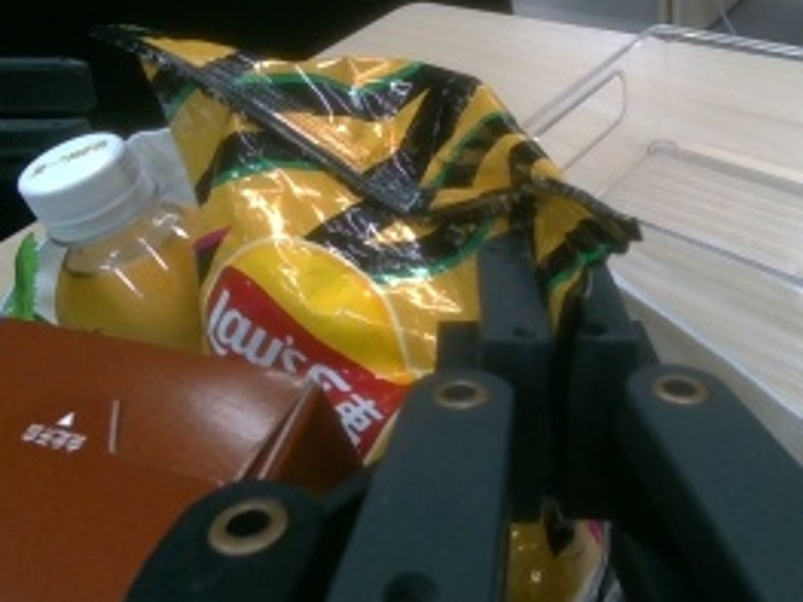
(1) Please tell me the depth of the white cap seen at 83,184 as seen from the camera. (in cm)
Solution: 17.0cm
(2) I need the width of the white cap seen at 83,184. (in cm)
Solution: 2.9cm
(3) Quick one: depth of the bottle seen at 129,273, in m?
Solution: 0.184m
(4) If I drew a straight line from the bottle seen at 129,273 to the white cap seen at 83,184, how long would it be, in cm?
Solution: 2.8cm
